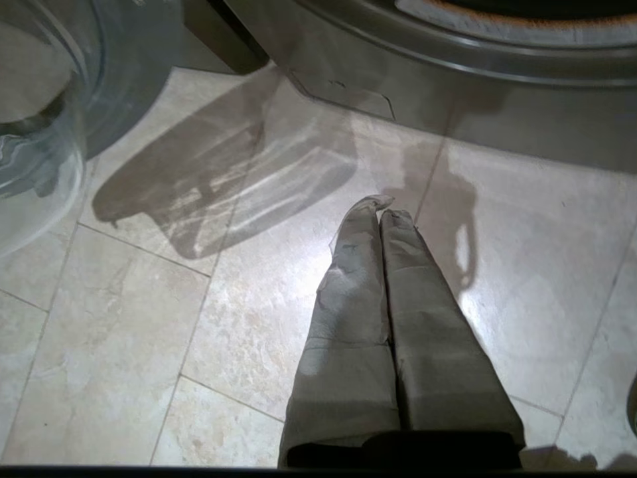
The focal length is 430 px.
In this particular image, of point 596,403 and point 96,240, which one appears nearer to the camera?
point 596,403

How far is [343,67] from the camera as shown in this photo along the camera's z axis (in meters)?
0.564

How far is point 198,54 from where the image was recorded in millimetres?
771

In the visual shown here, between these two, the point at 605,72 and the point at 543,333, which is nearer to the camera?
the point at 605,72

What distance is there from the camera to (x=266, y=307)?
0.818m

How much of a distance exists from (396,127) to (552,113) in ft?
0.991

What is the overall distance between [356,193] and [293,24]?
34.9 cm

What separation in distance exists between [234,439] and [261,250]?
364 millimetres

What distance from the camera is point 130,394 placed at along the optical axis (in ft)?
2.913

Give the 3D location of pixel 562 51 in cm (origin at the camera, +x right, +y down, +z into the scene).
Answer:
(23.8, -18.3, 40.8)

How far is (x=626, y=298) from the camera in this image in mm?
656

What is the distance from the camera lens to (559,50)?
0.409 meters

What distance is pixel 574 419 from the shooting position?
668mm

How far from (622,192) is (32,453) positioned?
125.9cm

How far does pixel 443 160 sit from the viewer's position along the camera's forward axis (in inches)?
29.16

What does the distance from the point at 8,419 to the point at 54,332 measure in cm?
22.5

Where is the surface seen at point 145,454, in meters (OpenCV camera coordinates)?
(-0.348, 0.434, 0.872)

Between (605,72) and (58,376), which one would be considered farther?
(58,376)

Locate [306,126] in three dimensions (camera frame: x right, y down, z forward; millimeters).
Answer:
(-23, -210, 808)

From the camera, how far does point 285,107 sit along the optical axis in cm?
81.9

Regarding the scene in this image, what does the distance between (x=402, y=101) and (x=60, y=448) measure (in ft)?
3.208

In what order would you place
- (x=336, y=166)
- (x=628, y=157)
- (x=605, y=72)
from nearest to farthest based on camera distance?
(x=605, y=72) < (x=628, y=157) < (x=336, y=166)

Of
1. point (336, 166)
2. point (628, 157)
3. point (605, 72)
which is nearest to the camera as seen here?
point (605, 72)
